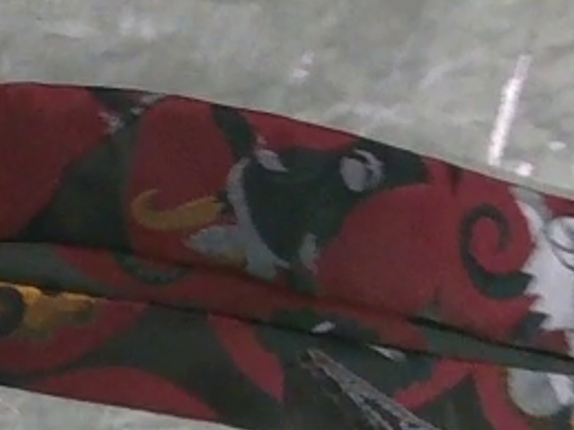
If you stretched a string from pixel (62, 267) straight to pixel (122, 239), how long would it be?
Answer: 1.3 cm.
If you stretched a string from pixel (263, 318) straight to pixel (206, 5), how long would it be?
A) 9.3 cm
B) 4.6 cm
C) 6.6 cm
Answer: C
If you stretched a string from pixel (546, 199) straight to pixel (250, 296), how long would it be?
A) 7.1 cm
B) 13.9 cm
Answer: A
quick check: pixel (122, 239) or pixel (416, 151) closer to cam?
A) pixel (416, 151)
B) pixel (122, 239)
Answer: B
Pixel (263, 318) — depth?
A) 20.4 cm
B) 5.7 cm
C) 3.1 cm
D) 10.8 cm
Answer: A
